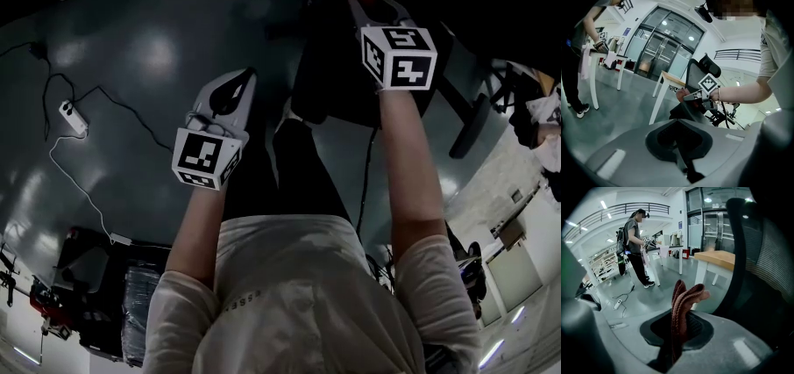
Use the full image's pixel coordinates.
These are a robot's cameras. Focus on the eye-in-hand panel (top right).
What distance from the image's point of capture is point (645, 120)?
71.8 cm

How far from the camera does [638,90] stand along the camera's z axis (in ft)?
4.30

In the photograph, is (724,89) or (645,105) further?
(645,105)

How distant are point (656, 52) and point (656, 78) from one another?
1.38 meters

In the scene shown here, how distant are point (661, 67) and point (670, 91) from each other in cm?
141.1

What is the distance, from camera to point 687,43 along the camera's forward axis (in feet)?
8.24

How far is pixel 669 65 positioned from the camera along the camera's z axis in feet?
9.11

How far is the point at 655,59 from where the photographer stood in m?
2.47

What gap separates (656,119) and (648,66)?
8.881 ft

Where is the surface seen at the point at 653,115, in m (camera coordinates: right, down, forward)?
(-0.280, 0.273, 0.603)

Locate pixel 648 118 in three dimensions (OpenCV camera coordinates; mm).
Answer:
(-456, 423, 788)

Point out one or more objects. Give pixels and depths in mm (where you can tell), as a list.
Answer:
- cloth [680,94]: 316 mm
- white table [593,75]
- chair [699,73]: 504 mm

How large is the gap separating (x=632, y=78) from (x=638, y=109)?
1.64m

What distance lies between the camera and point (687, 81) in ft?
1.50

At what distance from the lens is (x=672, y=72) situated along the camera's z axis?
118.03 inches

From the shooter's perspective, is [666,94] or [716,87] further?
[666,94]

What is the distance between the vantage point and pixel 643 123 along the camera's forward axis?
0.66 metres

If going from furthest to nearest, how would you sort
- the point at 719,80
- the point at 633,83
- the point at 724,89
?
the point at 719,80 > the point at 633,83 > the point at 724,89
